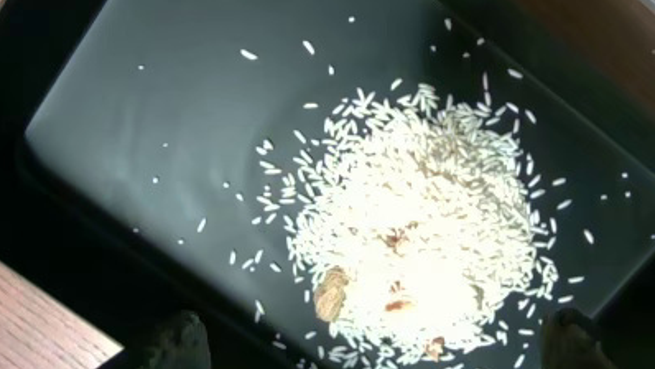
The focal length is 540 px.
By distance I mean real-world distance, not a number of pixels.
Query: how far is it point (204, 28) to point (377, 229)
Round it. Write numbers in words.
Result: eleven centimetres
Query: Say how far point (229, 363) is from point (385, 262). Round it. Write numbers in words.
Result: eight centimetres
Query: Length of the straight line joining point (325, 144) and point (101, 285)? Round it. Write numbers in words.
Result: eleven centimetres
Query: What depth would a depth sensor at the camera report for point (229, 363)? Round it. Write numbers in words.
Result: twenty-four centimetres
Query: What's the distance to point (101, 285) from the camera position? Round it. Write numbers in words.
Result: twenty-three centimetres
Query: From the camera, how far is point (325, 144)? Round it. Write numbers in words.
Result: twenty-two centimetres
